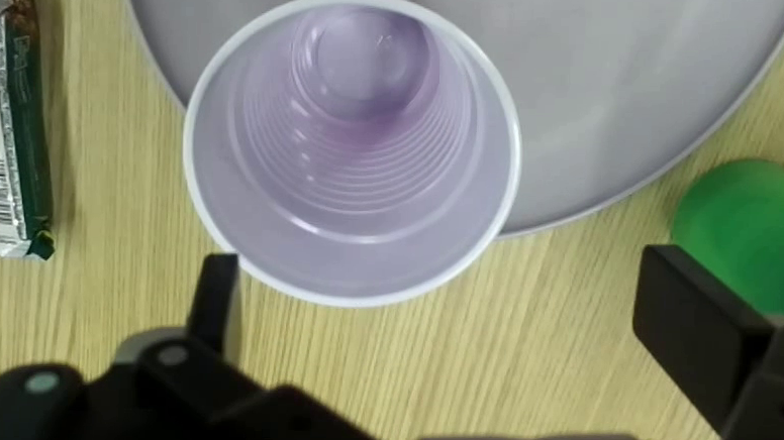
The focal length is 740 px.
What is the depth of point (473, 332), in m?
0.358
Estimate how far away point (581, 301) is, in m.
0.347
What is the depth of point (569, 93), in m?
0.309
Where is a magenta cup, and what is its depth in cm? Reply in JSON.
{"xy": [350, 141], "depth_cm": 30.3}
